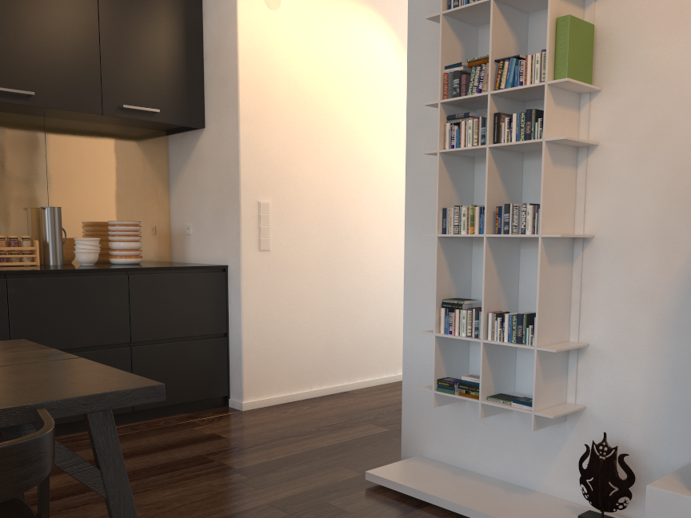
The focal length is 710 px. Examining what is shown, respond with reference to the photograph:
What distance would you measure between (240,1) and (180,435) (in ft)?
8.13

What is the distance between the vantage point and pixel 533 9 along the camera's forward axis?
2.74 m

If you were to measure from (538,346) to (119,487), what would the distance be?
1.48 m

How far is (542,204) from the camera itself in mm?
2468

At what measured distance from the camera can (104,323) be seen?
387 centimetres

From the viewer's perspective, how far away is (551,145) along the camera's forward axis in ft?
8.16

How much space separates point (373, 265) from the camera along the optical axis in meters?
5.02

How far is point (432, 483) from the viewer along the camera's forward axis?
2832mm

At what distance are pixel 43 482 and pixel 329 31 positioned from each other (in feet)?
12.1

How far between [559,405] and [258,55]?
279 cm

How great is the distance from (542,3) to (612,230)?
2.85 ft

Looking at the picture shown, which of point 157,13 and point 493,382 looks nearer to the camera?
point 493,382

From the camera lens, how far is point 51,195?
14.3 feet

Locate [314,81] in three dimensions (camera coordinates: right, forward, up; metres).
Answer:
(-0.19, 4.62, 1.12)

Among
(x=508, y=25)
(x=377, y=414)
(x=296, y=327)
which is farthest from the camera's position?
(x=296, y=327)

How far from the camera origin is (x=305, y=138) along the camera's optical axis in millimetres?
4579

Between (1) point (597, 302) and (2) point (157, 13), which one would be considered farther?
(2) point (157, 13)

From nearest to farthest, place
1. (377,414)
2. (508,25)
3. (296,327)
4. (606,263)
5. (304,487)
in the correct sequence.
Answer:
(606,263) → (508,25) → (304,487) → (377,414) → (296,327)

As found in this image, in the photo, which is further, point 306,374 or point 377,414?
point 306,374

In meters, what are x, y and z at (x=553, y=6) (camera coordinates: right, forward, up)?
(0.70, 2.46, 0.85)

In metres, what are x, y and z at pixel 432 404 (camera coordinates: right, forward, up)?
(0.36, 2.85, -0.59)

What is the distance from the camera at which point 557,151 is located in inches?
99.0

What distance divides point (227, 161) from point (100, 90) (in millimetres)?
787
